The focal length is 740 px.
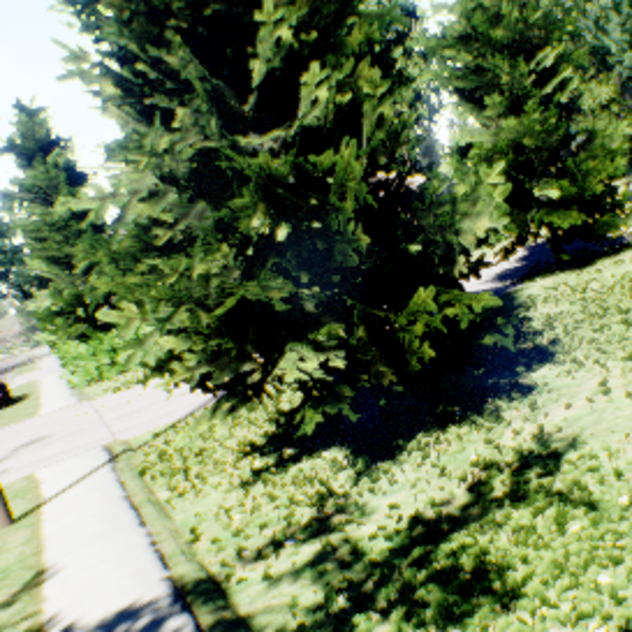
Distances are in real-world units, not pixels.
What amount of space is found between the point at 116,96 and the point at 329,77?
2532 millimetres

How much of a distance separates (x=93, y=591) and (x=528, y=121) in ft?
50.3

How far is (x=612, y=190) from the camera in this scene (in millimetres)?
20209

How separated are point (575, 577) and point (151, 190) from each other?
6.55m

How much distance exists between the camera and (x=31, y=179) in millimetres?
33229

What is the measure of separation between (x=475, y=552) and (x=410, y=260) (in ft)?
13.7

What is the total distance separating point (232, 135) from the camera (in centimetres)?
915

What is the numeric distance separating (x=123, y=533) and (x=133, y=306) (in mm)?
3065

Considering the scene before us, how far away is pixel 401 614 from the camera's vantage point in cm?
531

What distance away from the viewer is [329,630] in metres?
5.54

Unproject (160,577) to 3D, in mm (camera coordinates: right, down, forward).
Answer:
(-1463, 2561, 7539)

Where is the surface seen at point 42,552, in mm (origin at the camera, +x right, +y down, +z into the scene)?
(-3334, 2952, 9825)

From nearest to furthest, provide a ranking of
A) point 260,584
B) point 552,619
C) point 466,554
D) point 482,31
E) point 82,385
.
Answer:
point 552,619, point 466,554, point 260,584, point 482,31, point 82,385

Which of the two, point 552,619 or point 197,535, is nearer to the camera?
point 552,619

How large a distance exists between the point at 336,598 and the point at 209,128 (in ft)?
15.0

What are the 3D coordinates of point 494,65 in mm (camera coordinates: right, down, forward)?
(4746, -6565, 18939)

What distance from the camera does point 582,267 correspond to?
1962 centimetres

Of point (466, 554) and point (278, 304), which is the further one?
point (278, 304)

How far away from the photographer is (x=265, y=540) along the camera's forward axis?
781cm

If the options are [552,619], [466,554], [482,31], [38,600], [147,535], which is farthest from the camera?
[482,31]

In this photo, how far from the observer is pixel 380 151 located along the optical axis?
880 cm

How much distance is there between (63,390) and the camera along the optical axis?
3251 cm

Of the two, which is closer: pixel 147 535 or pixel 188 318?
pixel 188 318
